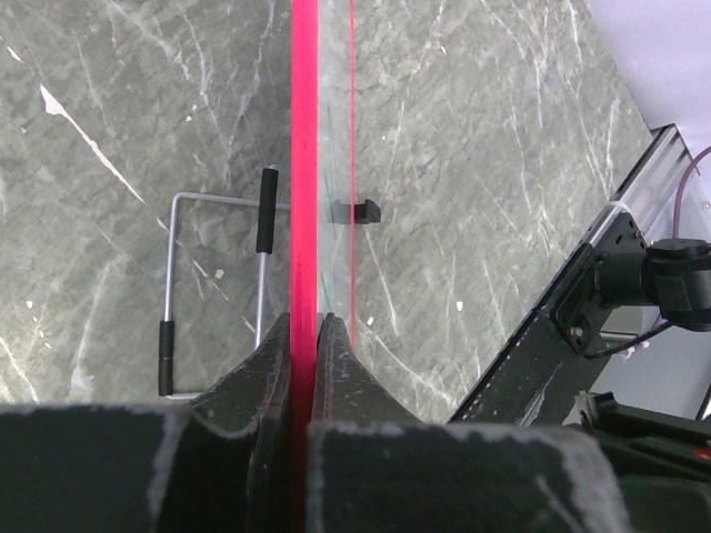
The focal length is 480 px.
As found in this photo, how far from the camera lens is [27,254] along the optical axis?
30.3 centimetres

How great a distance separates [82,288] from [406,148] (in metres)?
0.307

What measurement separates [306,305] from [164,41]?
1.105ft

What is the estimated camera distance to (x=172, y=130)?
1.168 ft

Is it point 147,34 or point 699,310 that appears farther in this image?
point 699,310

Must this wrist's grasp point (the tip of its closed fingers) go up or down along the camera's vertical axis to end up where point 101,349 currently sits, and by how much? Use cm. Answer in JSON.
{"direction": "down", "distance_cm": 3.9}

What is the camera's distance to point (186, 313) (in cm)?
35.3

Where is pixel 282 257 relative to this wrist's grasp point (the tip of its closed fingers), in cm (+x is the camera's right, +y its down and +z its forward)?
(-4.7, -2.6, 24.5)

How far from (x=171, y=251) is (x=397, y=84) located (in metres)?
0.269

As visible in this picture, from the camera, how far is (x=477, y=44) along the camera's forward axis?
0.526 m

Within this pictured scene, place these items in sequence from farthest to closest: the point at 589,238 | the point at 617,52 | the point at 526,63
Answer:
the point at 617,52 → the point at 589,238 → the point at 526,63

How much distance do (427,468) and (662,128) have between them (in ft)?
2.770

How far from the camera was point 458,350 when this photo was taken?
48.4 centimetres

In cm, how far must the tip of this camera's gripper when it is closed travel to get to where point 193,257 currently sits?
23.8

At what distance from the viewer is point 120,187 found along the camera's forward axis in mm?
335

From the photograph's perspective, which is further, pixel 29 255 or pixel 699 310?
pixel 699 310

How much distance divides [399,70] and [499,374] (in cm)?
32.5

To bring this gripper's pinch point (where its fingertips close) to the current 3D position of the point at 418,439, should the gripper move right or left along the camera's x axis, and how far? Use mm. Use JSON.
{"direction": "right", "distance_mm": 17}

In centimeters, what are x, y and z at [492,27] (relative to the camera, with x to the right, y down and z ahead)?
(15.2, -26.6, 53.9)

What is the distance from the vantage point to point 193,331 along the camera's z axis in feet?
1.165

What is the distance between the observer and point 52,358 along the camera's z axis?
0.307 m

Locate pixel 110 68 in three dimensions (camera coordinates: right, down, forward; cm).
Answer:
(-17.7, -14.3, 33.6)

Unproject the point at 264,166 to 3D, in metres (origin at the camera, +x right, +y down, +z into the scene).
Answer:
(-0.075, -0.083, 0.392)

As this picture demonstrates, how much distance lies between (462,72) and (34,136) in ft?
1.320

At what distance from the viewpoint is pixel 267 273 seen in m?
0.385

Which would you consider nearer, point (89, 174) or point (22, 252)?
point (22, 252)

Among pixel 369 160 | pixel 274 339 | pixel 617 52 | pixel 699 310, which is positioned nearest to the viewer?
pixel 274 339
